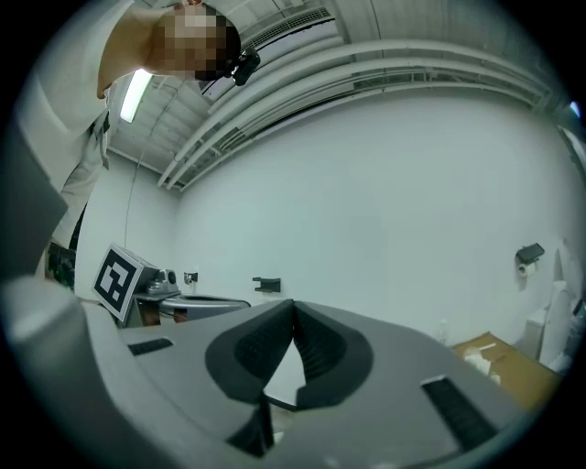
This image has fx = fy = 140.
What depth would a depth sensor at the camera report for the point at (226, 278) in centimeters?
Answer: 111.9
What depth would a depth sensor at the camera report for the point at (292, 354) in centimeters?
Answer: 70.5
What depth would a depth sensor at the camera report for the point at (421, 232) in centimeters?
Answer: 57.3
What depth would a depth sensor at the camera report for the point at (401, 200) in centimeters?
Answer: 65.4
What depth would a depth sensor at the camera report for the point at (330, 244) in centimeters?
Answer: 78.7
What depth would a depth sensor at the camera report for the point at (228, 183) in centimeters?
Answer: 143.5
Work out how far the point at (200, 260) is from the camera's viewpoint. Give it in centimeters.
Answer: 138.3
